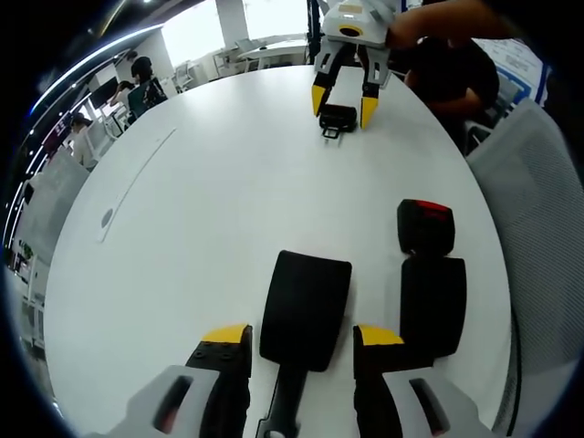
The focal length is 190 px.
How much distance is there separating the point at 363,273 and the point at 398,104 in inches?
14.24

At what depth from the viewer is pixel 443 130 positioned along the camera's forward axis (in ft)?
0.818

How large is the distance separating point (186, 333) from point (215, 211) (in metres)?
0.129

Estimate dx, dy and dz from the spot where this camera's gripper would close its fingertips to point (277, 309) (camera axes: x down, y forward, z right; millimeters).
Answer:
(-9, 0, -18)

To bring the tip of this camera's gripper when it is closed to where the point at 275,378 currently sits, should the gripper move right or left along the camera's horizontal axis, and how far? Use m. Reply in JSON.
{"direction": "left", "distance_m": 0.023}

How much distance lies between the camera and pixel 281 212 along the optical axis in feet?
0.606

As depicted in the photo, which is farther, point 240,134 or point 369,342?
point 240,134

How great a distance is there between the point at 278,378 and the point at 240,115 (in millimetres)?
386

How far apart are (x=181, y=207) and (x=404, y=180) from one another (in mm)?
268

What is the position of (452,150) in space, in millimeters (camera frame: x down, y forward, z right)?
(-135, 222, 248)

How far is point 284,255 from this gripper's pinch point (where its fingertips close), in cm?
4.7

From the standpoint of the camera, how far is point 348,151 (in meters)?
0.221

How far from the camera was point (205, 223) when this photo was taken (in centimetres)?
18.7

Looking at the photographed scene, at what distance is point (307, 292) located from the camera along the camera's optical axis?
119 millimetres

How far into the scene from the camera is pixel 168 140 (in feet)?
0.990

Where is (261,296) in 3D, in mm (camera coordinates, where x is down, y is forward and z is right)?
(52, 148, -31)

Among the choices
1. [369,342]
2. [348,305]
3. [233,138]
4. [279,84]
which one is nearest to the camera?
[369,342]

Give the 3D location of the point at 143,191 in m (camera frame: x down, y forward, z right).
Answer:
(-0.067, 0.232, -0.255)

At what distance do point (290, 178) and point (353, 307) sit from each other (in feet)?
0.474

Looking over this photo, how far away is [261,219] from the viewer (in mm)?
183

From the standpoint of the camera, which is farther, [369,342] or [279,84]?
[279,84]

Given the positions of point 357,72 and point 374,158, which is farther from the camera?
point 357,72

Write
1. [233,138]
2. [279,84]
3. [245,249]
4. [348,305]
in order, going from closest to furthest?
[348,305]
[245,249]
[233,138]
[279,84]

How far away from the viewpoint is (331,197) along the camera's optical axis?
18.9cm

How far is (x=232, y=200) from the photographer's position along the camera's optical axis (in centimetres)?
19.8

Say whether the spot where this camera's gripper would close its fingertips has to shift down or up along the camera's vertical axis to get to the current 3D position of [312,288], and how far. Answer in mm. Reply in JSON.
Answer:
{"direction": "up", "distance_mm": 22}

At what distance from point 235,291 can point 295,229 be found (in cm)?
7.6
